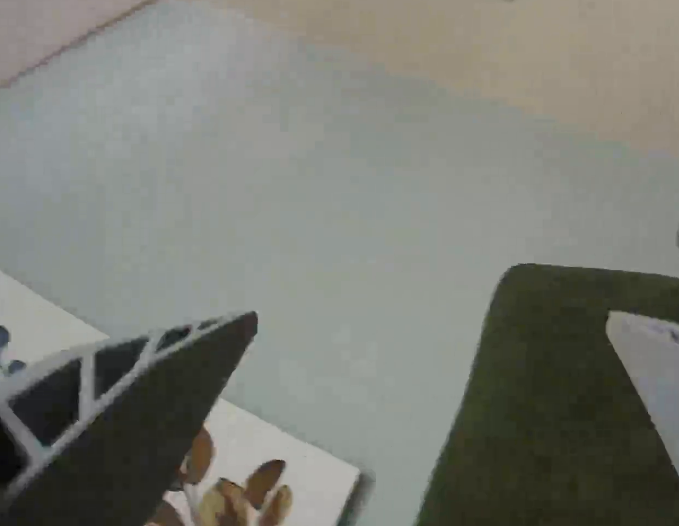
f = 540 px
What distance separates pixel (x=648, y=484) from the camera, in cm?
I'd estimate 47.4 cm.
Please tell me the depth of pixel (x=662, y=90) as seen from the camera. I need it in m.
Approximately 1.326 m.
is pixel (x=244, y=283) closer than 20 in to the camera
no
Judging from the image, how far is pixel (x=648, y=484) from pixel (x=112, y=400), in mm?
roughly 545 mm
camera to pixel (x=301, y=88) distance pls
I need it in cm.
Its depth is about 157.2 cm.
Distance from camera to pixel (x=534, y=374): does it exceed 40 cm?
yes
